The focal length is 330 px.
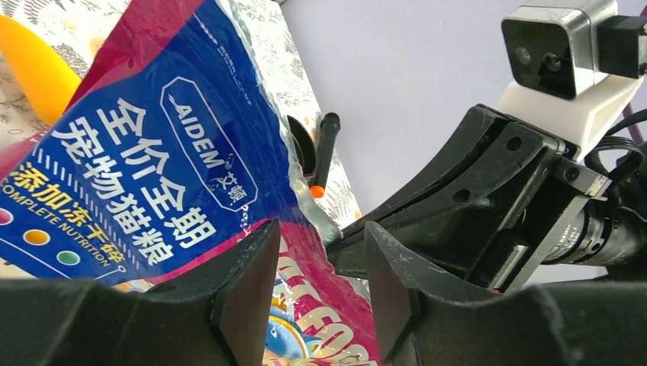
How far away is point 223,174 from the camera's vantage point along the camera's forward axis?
187mm

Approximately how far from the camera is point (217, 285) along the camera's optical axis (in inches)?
3.00

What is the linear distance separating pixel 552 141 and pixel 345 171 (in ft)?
2.445

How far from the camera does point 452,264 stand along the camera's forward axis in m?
0.184

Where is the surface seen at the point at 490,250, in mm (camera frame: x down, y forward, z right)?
(34, 173, 88)

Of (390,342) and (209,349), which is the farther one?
(390,342)

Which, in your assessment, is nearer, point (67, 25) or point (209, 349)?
point (209, 349)

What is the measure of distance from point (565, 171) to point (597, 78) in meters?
0.049

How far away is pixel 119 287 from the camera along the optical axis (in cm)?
21.8

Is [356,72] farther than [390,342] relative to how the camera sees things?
Yes

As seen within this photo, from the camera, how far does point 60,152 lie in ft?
0.576

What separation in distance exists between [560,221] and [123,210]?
0.232 metres

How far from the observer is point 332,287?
0.194 metres

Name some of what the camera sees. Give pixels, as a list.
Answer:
- black bowl (301, 145)

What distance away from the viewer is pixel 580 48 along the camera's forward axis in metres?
0.146

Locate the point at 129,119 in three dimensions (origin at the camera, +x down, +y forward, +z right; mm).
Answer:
(-37, 177, -107)

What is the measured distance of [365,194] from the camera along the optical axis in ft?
2.923

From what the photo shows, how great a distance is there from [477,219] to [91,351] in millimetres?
177
